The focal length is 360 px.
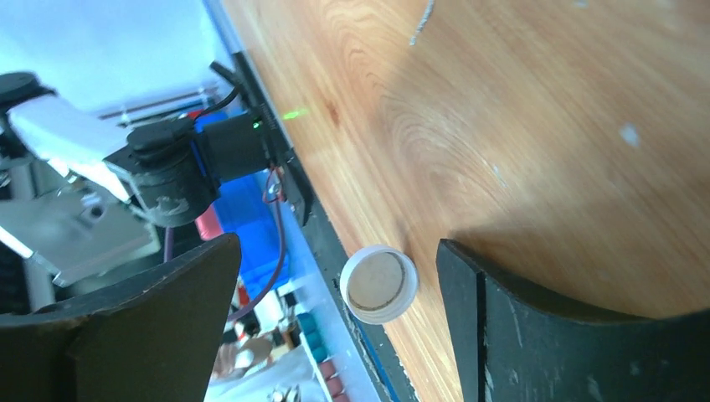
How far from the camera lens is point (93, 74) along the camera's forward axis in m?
0.563

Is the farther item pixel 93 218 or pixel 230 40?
pixel 93 218

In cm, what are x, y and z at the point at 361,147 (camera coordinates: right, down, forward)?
(0.5, -2.8, 19.6)

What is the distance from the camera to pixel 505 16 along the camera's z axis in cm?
8.8

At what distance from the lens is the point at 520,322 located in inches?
2.90

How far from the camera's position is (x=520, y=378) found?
74mm

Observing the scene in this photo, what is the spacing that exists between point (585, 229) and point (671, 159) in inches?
1.04

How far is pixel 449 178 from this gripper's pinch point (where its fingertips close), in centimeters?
5.2

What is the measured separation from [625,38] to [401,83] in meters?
0.081

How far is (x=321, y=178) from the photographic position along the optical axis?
28.5cm

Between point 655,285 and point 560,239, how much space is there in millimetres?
23

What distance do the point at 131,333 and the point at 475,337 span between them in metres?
0.086

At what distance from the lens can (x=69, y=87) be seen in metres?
0.561

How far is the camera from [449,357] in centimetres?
18.8

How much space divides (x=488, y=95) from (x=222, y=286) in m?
0.109

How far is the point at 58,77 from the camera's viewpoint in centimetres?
53.9

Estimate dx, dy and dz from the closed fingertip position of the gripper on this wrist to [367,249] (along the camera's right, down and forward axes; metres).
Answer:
(0.014, 0.007, 0.029)

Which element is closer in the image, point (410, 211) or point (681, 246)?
point (681, 246)

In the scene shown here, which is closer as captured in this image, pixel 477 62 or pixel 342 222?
pixel 477 62

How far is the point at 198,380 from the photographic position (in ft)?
0.365

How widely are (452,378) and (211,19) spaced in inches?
20.37

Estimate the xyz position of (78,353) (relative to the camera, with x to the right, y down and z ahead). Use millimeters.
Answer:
(-48, 27, 63)

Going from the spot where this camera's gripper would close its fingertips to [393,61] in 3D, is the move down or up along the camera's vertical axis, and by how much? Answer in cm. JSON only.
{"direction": "up", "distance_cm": 7.1}

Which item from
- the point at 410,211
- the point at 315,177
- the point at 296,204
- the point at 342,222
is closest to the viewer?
the point at 410,211

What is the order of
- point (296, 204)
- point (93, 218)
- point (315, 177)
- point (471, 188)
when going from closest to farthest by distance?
point (471, 188), point (315, 177), point (296, 204), point (93, 218)

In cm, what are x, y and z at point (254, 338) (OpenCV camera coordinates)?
(-28.5, 41.4, 106.0)

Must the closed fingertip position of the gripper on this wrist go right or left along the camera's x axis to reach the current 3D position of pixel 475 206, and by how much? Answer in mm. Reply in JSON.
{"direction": "right", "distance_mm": 49}
